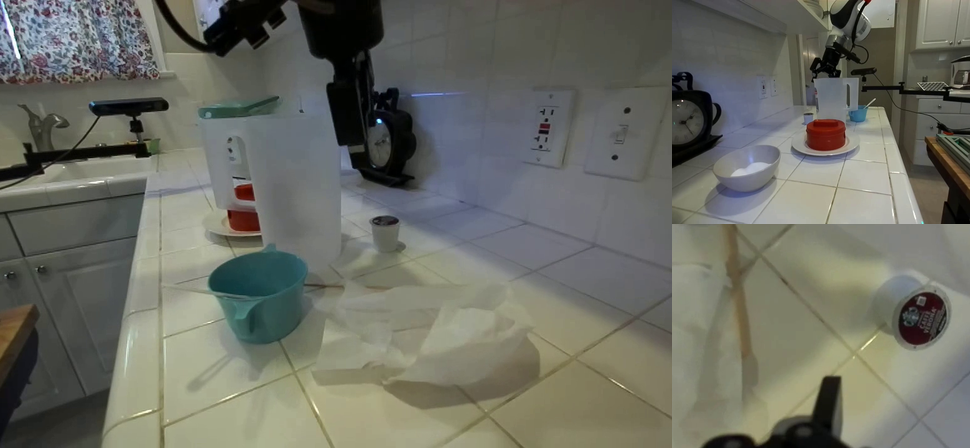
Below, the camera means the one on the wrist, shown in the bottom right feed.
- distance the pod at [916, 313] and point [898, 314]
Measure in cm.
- 1.4 cm.
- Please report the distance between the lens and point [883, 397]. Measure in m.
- 0.361 m.
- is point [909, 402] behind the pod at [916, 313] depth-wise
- Yes.
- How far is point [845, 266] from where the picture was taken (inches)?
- 11.8 in.
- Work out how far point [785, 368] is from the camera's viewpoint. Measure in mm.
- 319 mm.
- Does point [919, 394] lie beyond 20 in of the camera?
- No.
